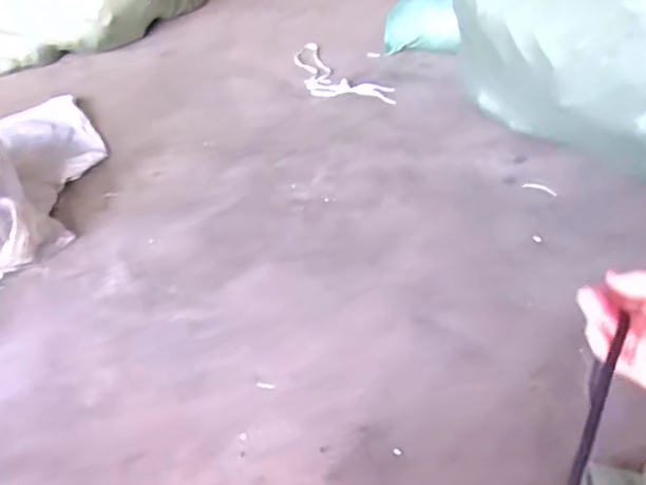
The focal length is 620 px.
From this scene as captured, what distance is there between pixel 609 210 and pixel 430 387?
0.625 m

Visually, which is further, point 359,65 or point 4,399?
point 359,65

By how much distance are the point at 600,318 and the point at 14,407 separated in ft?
2.866

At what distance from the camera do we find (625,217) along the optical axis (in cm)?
124.2

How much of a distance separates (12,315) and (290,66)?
103.3 cm

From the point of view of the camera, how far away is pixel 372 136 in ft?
4.681

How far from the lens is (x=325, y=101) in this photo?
1608 mm

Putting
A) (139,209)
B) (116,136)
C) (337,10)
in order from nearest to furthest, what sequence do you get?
(139,209) < (116,136) < (337,10)

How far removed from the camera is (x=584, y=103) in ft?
3.666

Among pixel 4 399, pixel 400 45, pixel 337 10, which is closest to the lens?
pixel 4 399

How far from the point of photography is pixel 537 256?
3.739ft

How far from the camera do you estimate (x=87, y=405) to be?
0.946 meters

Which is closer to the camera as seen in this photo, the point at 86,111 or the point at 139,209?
the point at 139,209

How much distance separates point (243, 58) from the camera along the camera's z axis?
1847mm

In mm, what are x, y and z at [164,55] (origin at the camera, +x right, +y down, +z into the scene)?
(-496, -585, 1920)

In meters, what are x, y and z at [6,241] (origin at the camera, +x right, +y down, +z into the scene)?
(-0.583, -0.001, 1.135)

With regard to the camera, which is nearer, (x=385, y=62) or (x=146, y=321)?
(x=146, y=321)

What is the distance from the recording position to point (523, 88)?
3.949 ft

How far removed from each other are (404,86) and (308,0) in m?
0.714

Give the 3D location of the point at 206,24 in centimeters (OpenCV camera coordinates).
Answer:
(-39.0, -72.9, 205.7)

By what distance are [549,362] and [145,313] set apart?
66.8 centimetres

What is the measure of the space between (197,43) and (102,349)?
124.1cm

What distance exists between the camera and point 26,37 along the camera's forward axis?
6.280 ft
